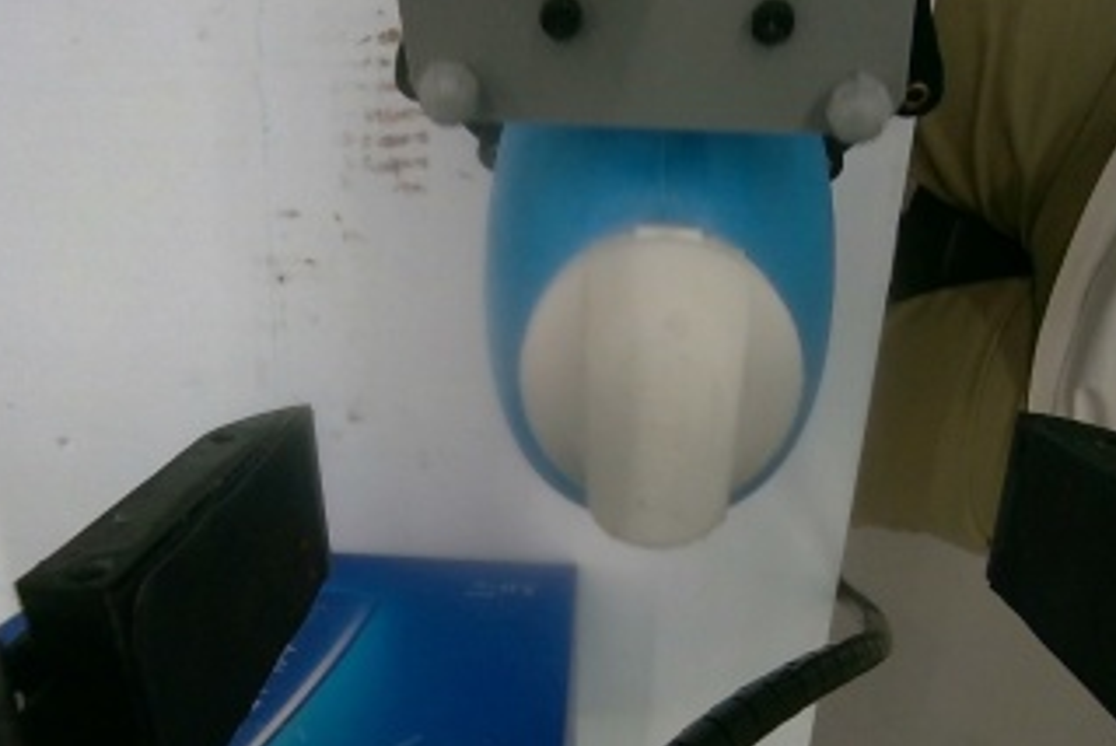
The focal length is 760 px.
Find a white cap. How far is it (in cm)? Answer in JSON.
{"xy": [659, 358], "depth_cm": 8.3}
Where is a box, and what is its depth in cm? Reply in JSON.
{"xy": [414, 705], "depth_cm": 28.7}
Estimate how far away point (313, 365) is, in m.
0.379
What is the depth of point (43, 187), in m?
0.362
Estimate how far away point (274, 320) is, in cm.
37.4
